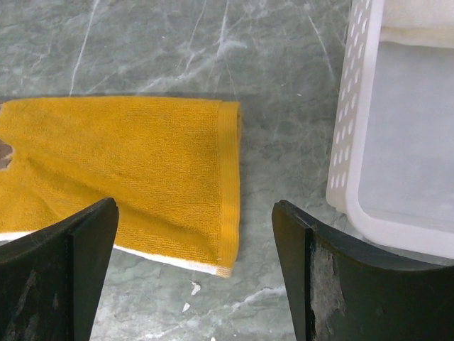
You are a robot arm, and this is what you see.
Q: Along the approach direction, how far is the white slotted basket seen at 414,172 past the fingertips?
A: 5.3 cm more.
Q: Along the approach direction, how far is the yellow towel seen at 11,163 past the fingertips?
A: 8.3 cm more.
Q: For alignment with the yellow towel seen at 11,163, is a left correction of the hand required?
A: Yep.
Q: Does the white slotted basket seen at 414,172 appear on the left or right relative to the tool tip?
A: right
